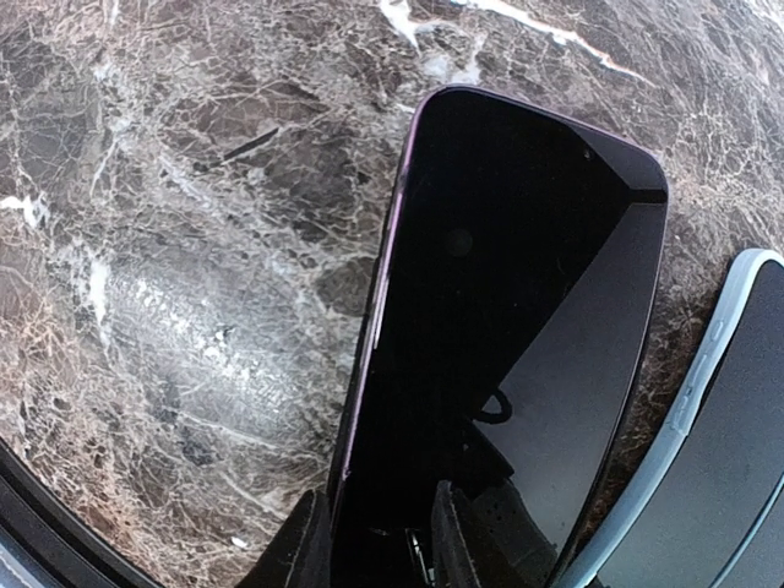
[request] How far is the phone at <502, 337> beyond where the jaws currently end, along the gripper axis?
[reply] approx. 20 mm
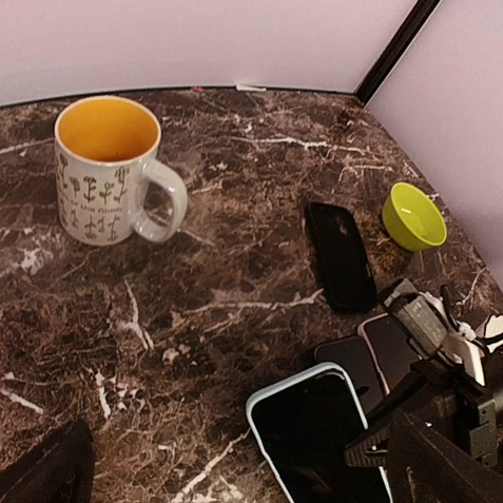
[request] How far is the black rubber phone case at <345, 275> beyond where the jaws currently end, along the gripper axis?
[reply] approx. 315 mm
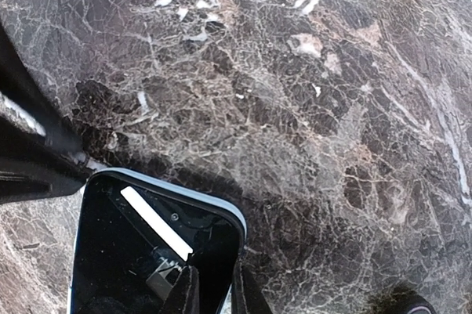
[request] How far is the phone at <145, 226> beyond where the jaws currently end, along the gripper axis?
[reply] approx. 19 mm
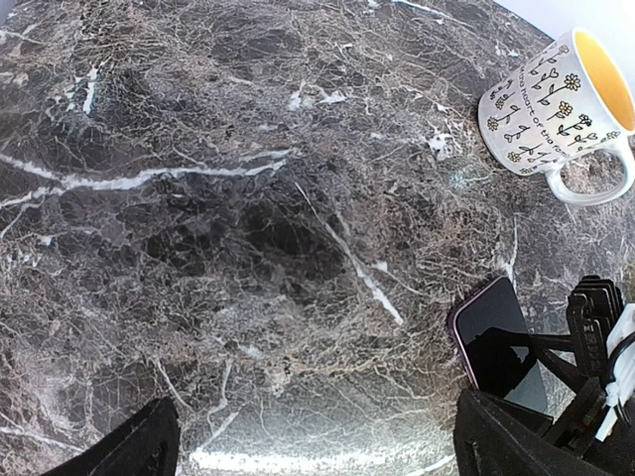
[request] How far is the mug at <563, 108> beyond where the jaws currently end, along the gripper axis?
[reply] approx. 133 mm
